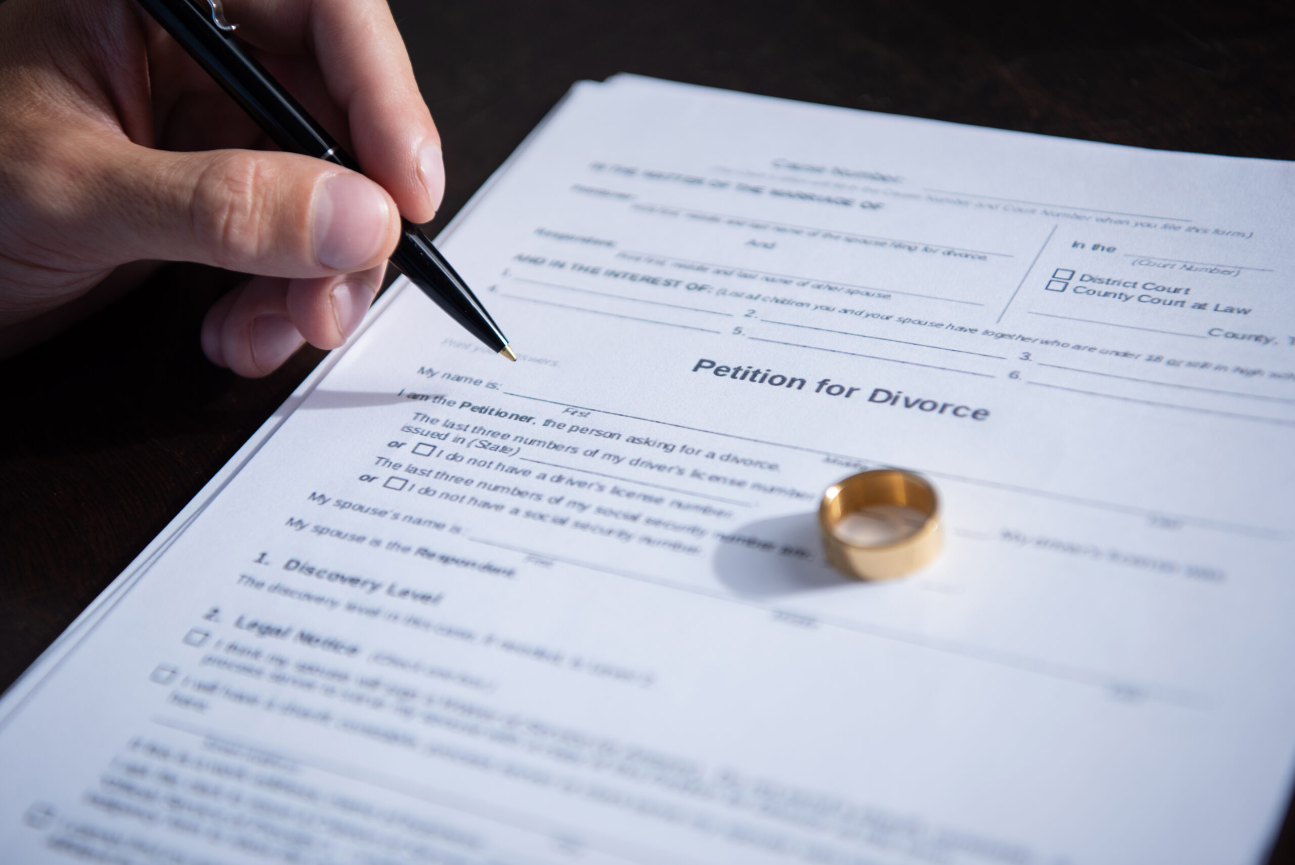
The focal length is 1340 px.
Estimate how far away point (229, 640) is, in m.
0.229
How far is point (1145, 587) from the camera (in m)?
0.214
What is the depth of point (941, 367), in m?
0.256
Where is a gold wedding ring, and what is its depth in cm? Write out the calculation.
Location: (881, 523)
Opposite edges: (822, 530), (939, 518)
Apparent span = √((939 - 822)² + (530 - 518)²) = 118 px
Actual span ≈ 2.0 cm
Depth = focal length × actual span / apparent span = 1340 × 2.0 / 118 = 22.7 cm
